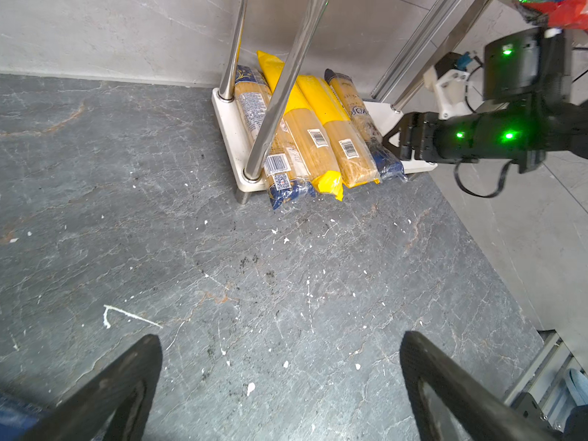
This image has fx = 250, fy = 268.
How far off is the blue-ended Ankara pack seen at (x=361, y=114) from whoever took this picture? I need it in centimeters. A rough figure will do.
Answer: Roughly 51 cm.
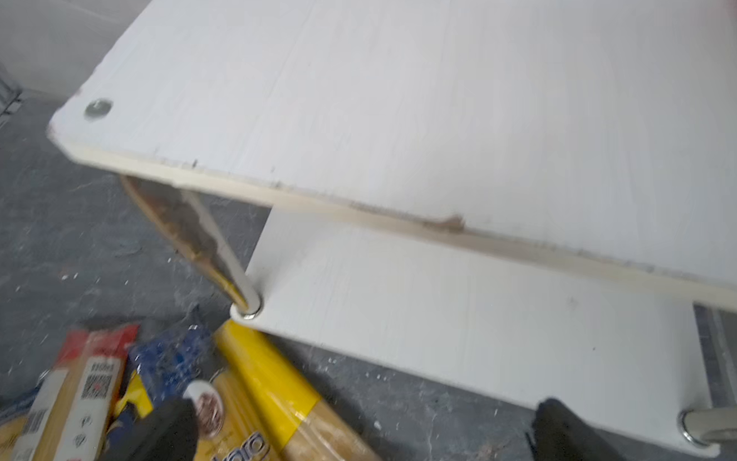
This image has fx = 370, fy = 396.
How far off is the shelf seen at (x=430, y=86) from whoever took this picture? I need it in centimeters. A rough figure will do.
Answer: Roughly 18 cm.
